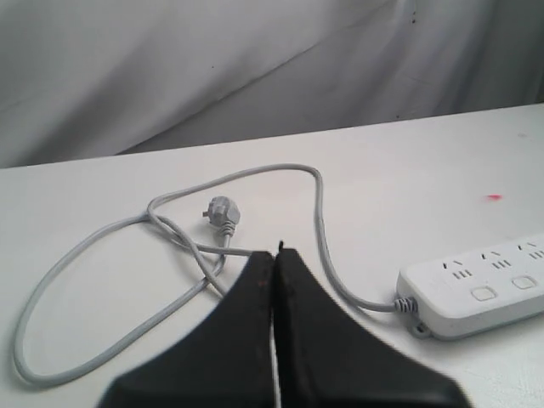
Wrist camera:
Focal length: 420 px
In this image, the depth of point x=329, y=138 is roughly 0.731 metres.
The distance from point x=207, y=110 to point x=242, y=251 is 0.598 metres.
Of point x=242, y=251 and point x=241, y=370, the camera is closer to point x=241, y=370.
The distance from point x=241, y=370 to point x=491, y=75 is 1.261 metres.
The front-to-back separation from point x=504, y=155 back to point x=207, y=110 is 0.292 metres.
In camera coordinates, point x=491, y=75 has a depth of 1.126 metres.
